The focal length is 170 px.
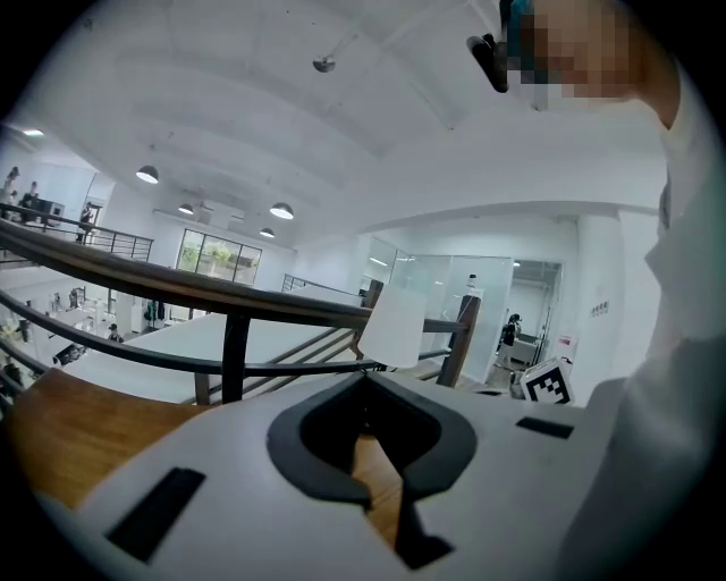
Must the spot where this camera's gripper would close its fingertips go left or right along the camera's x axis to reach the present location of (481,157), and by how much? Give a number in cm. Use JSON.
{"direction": "right", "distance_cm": 128.6}

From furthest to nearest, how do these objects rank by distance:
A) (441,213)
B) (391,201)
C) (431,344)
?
(431,344) > (391,201) > (441,213)

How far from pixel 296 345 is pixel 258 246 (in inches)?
219.81

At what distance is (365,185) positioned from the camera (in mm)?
3089

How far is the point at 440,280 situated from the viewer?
3.785 metres

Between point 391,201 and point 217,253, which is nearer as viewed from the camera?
point 391,201

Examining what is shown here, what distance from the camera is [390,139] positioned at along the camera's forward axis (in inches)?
94.09

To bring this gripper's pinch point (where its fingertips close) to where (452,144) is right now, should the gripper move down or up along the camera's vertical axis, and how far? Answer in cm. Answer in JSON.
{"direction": "up", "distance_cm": 194.4}

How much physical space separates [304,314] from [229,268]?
7.098 meters

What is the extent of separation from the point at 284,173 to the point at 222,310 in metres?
4.882

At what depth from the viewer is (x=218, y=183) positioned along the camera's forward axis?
3.918m

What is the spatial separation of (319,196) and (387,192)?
9.630 feet

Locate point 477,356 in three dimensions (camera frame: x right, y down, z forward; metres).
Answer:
(2.206, 1.296, 2.841)

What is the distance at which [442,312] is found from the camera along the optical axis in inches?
142.04

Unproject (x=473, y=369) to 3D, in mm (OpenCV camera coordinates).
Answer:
(2158, 1551, 2835)

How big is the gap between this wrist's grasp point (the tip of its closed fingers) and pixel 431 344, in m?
4.057

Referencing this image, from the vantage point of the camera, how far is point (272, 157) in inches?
123.16

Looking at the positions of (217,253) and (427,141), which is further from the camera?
(217,253)

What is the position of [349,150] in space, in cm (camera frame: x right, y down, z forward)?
(-25.6, -275.5, 282.1)

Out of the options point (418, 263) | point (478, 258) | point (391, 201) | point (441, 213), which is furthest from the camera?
point (418, 263)

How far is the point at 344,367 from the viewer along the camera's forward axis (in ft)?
2.011

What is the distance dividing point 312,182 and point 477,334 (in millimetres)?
5259

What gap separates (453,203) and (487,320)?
2.410 metres

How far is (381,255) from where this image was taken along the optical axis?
4370 mm

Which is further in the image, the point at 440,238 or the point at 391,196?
the point at 440,238

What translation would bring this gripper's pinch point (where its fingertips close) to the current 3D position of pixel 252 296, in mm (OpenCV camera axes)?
(-266, -38, 251)

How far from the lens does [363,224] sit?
9.517 ft
